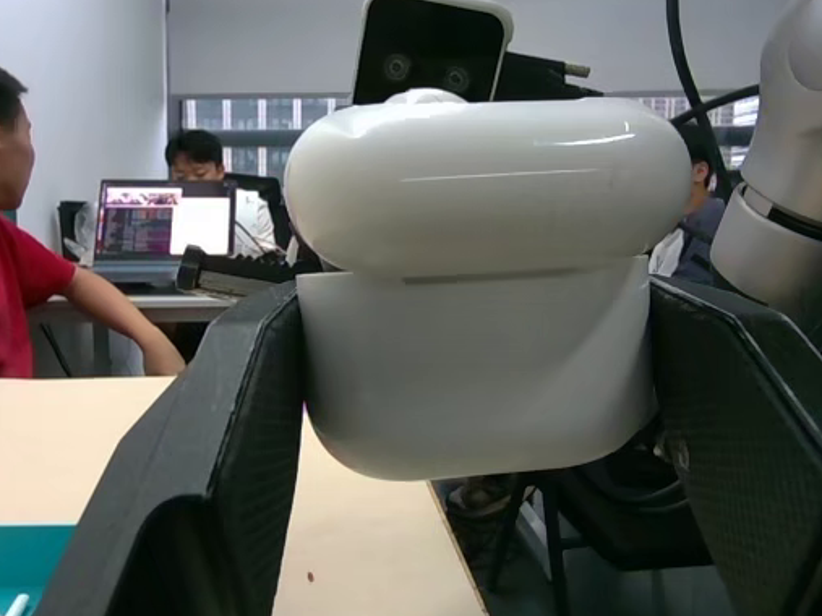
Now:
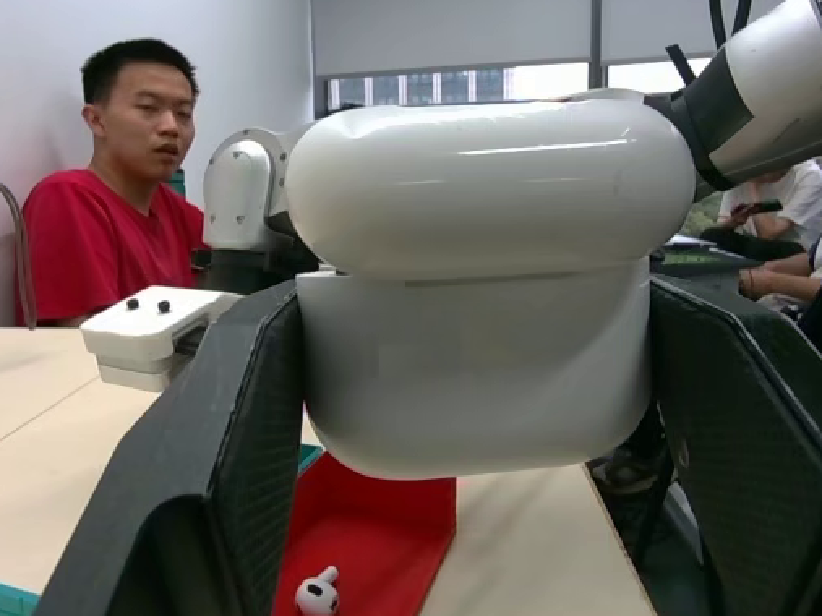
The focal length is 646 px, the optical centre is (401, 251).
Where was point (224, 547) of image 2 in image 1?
on the gripper
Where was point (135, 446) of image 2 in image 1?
on the gripper
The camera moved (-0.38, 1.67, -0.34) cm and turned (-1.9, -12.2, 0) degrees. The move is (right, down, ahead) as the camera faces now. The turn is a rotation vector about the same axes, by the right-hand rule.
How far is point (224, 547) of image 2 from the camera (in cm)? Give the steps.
Match in image 1: it moves with the camera, so can't triangulate
Depth by eye: about 6.1 cm
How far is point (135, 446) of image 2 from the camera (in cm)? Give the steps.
Match in image 1: it moves with the camera, so can't triangulate
Depth by eye: about 6.3 cm
